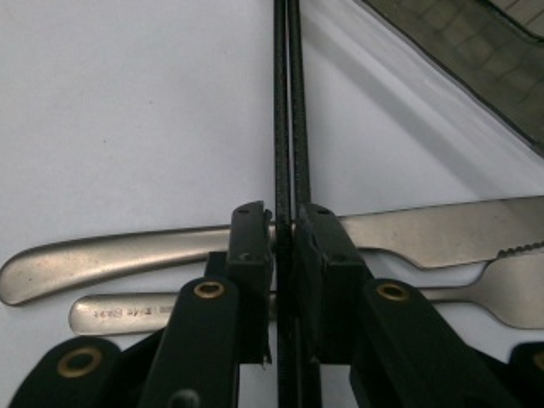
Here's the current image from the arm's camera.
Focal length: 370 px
is the knife at (427, 232) closer than 0.2 m to the camera
(yes/no) yes
what depth is pixel (67, 84) at
Measure in m. Along the camera's viewing axis, pixel (67, 84) is 0.143 m out.
Work out which of pixel (364, 68) and pixel (507, 289) is closer to the camera. Of pixel (364, 68) and pixel (507, 289), the shallower in depth is pixel (507, 289).
How far into the scene is pixel (145, 143), counting from the camera in m? Looking through the camera, pixel (145, 143) is about 0.135 m away.
Which is nearer in depth, pixel (393, 106) or pixel (532, 279)? From the camera's viewpoint, the closer of pixel (393, 106) and pixel (532, 279) is pixel (532, 279).
Estimate the camera's range to pixel (405, 89). Measure in m. From the lens, pixel (405, 89) is about 0.148 m away.
